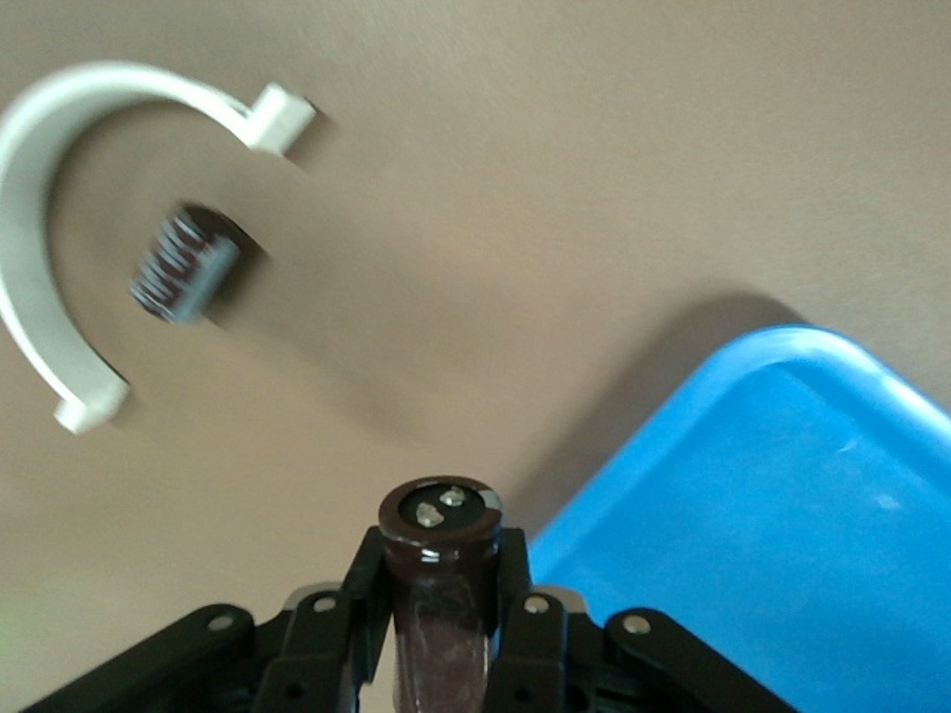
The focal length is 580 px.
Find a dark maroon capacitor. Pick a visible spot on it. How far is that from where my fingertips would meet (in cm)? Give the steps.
Where the fingertips would meet: at (444, 580), depth ≈ 16.4 cm
Dark maroon capacitor: at (193, 256), depth ≈ 23.6 cm
Ahead = object depth - fingertip depth = 23.6 - 16.4 = 7.2 cm
Right of the fingertips ≈ -10.8 cm
Down from the fingertips ≈ -10.6 cm
Total distance = √(ahead² + right² + down²) = √(7.2² + (-10.8)² + (-10.6)²) = 16.8 cm
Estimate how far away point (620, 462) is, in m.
0.228
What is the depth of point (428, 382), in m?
0.266
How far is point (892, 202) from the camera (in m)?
0.213
